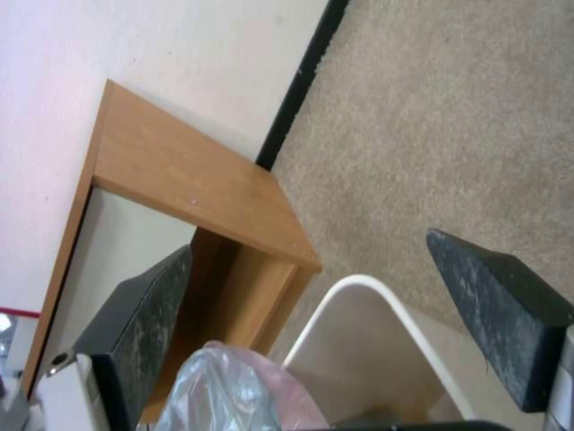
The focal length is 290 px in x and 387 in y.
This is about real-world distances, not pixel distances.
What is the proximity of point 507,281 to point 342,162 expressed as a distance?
22.83 inches

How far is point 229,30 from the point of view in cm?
67.4

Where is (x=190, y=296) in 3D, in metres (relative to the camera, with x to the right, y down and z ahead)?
(-0.293, 0.182, 0.881)

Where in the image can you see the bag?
(240, 389)

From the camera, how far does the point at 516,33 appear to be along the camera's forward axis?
0.43 meters

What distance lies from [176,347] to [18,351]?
59.0cm

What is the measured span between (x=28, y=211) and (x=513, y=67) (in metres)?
0.97

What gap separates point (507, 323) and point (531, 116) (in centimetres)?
43.1

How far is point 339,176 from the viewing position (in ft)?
2.14

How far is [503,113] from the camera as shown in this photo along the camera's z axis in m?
0.42

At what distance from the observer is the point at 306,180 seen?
736 mm

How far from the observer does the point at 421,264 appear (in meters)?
0.47

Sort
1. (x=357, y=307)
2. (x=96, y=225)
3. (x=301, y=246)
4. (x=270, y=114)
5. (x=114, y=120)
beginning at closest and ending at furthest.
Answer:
(x=357, y=307) < (x=96, y=225) < (x=114, y=120) < (x=301, y=246) < (x=270, y=114)

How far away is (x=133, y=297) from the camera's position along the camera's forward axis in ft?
0.28

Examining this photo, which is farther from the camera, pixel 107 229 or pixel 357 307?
pixel 107 229

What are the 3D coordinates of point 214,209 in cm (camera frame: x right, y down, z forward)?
(-12.5, -0.9, 50.1)

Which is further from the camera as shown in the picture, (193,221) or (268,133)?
(268,133)

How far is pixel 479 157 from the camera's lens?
0.43 metres
